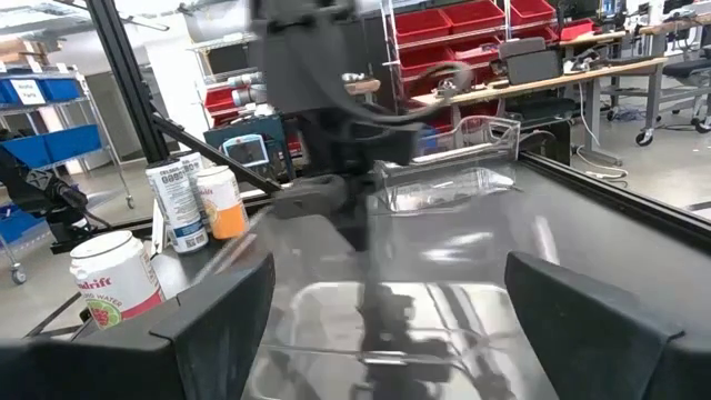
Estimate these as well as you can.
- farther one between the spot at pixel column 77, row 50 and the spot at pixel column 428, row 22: The spot at pixel column 77, row 50.
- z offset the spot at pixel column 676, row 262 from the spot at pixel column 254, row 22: 0.12 m.
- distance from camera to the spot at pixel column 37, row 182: 0.69 m.
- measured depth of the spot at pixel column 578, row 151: 2.66 m.
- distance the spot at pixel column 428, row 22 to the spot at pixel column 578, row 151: 1.46 m.
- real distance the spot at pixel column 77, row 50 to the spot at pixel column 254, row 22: 4.49 m.
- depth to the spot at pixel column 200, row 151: 0.70 m.
